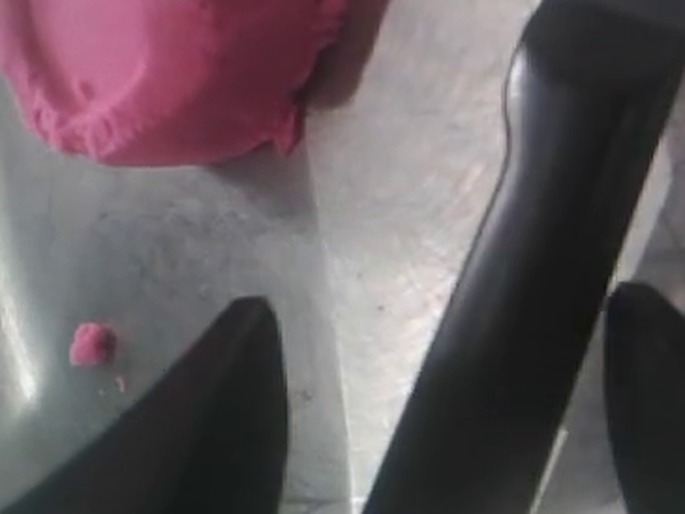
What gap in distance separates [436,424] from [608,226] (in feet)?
0.10

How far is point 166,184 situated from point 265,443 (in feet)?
0.33

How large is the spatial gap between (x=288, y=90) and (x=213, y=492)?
0.10m

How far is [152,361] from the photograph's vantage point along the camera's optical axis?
8.29 inches

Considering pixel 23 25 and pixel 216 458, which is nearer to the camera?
pixel 216 458

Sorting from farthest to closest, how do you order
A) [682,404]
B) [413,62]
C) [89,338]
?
[89,338]
[413,62]
[682,404]

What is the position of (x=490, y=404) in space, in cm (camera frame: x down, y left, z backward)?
(1.7, -1.7, -10.7)

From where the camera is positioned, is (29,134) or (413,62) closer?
(413,62)

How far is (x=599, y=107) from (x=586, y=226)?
0.045 ft

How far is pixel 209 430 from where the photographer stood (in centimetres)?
9.9

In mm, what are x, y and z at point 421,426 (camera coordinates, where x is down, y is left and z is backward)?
(20, -9, -112)

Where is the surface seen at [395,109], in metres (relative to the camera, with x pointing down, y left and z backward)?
(-0.027, -0.010, -0.167)

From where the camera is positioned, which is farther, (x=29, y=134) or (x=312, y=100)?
(x=29, y=134)

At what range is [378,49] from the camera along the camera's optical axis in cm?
17.0

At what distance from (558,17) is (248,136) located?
0.09 m

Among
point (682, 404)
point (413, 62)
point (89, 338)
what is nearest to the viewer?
point (682, 404)

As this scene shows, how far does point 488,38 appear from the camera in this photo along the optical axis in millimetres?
154

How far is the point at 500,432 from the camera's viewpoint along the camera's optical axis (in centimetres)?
10.8

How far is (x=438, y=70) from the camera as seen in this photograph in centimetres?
16.1

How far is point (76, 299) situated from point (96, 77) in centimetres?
7.1

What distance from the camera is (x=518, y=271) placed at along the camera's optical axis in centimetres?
10.6

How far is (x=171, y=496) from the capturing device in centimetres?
8.8

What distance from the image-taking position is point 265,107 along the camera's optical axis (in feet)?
0.58
